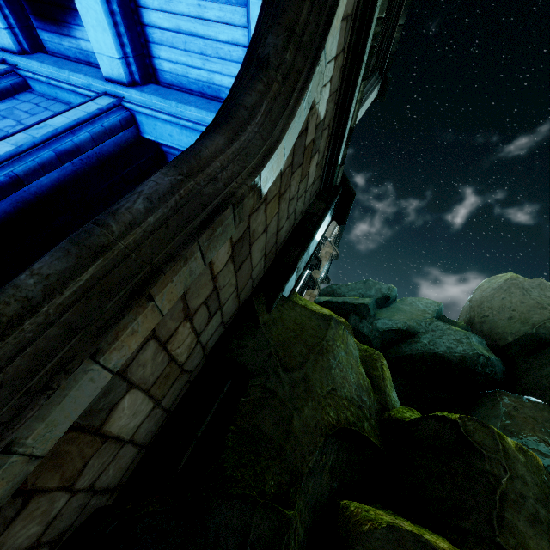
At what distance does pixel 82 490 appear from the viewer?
6.19 feet

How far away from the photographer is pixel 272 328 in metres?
3.29

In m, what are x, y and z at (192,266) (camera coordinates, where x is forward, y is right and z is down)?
(1.88, -0.57, -0.06)

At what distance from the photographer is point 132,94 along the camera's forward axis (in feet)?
17.2

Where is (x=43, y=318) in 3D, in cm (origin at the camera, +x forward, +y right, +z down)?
(123, -103, 19)

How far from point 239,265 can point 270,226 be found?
27.1 inches

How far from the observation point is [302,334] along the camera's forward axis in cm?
339

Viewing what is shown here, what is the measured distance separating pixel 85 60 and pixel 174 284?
7.15 m

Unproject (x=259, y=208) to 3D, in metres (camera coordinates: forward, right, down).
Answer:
(2.78, -0.15, -0.67)

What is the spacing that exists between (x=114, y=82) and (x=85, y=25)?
844 millimetres

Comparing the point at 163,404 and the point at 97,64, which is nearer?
the point at 163,404

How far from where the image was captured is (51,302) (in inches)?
49.3

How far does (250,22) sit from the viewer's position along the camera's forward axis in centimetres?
368

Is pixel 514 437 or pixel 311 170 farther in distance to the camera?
pixel 514 437

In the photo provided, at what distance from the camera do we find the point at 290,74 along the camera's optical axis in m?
2.36

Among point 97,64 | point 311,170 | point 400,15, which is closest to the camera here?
point 311,170

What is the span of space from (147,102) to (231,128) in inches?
168

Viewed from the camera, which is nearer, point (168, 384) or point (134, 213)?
point (134, 213)

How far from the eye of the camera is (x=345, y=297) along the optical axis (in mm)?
15117

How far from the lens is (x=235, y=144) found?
211cm

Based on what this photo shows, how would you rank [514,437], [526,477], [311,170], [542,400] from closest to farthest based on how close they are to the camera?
[526,477] < [311,170] < [514,437] < [542,400]

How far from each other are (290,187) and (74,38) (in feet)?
20.1

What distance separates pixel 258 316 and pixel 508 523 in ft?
8.94
